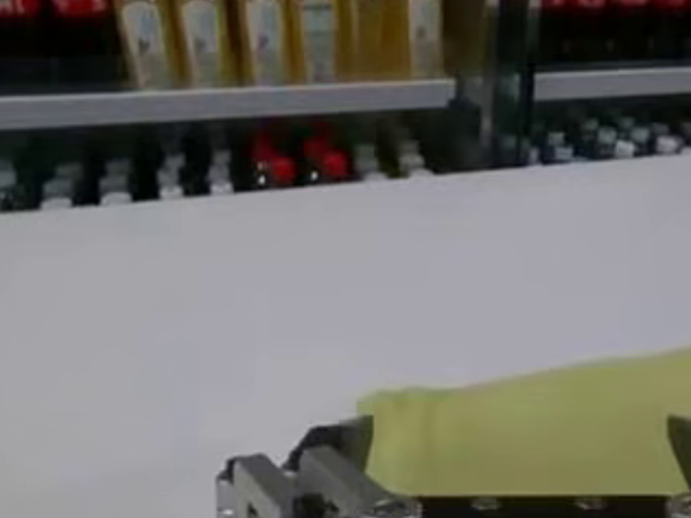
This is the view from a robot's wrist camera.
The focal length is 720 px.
1. Point 541,374: less than 18 centimetres from camera?
No.
2. Compute the depth of point 191,486 in camera coordinates.
The estimated depth of point 191,486 from the camera is 29 centimetres.
3. What's farther from the viewpoint: point 510,357 or point 484,208?
Seen from the camera, of point 510,357 and point 484,208 the further one is point 484,208.
4. How far does the camera sit from point 364,86?
Point 364,86 appears at a camera distance of 101 centimetres.
